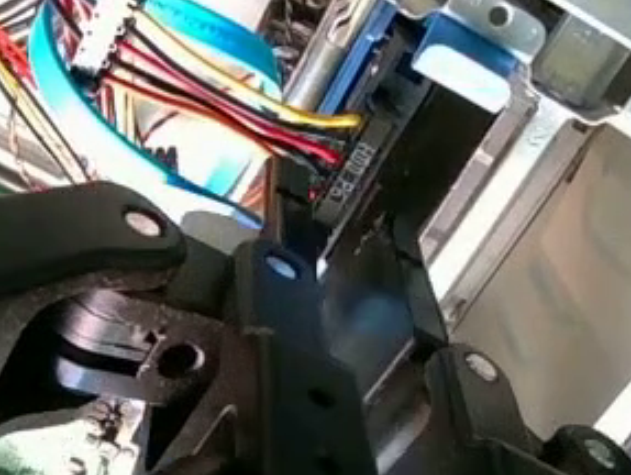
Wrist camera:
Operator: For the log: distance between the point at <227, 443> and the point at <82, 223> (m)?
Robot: 0.032
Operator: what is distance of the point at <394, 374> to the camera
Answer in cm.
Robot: 13.0
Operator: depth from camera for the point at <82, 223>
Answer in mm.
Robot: 102
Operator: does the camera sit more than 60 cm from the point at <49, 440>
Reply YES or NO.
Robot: NO
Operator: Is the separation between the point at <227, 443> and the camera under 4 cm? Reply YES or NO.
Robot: NO
